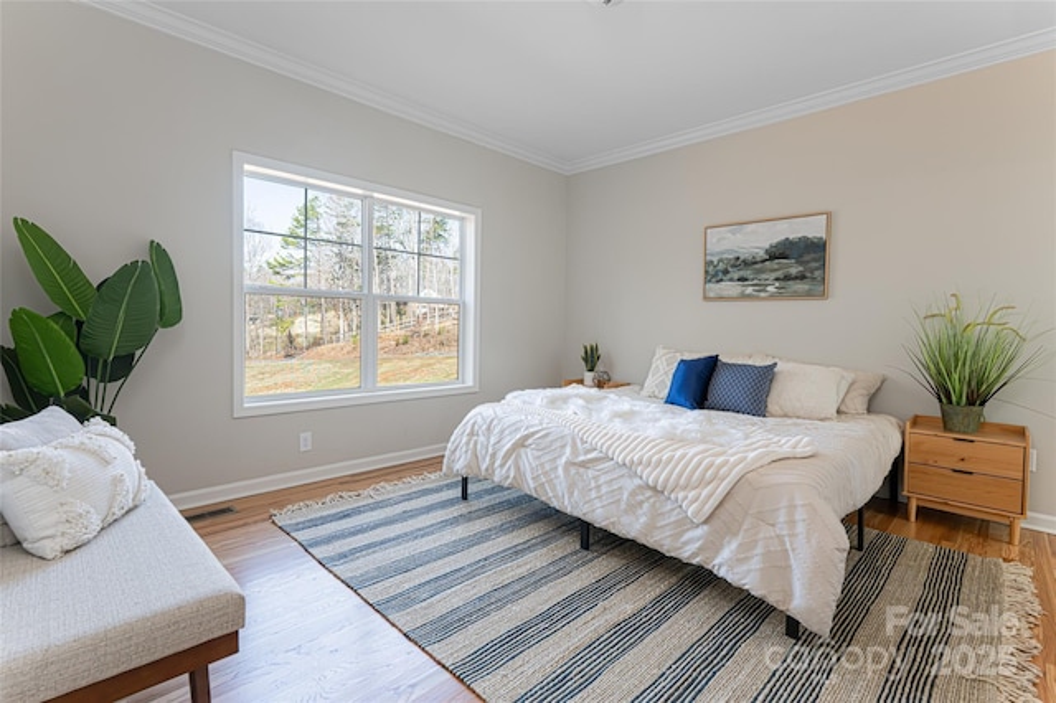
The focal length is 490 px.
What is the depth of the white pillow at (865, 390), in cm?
315.4
